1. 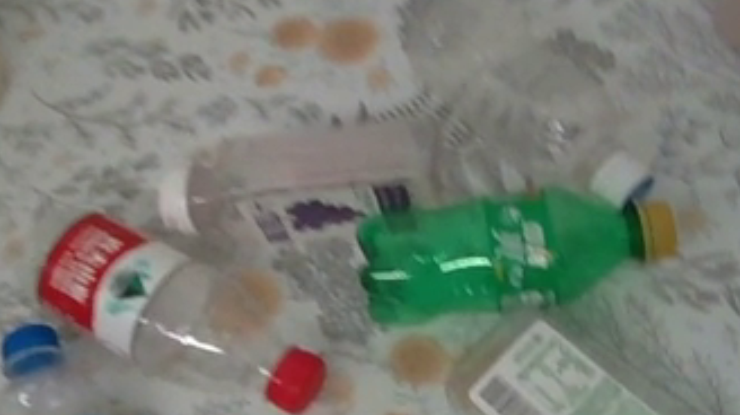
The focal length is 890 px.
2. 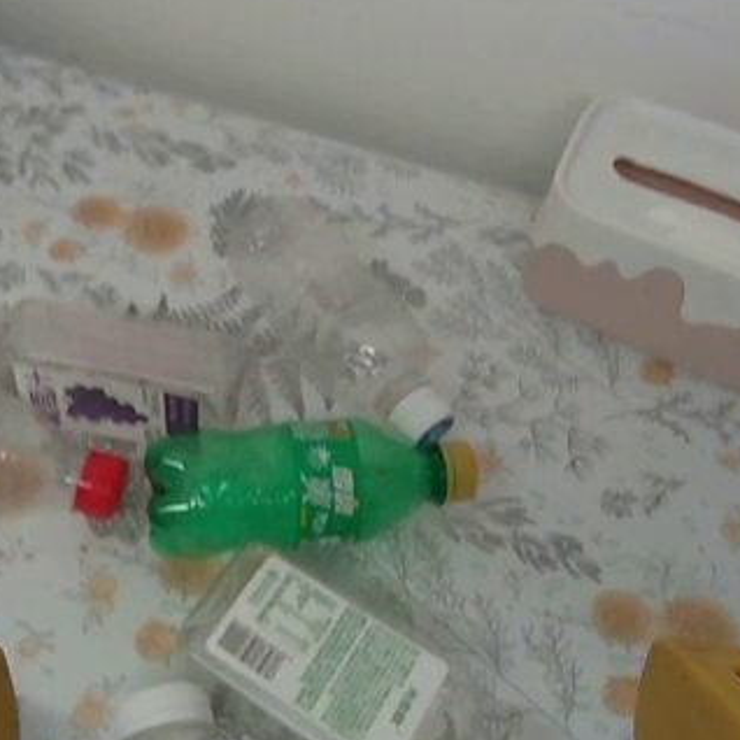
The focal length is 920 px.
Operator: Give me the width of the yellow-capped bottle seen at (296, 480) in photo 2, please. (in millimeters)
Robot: I'd estimate 55 millimeters.
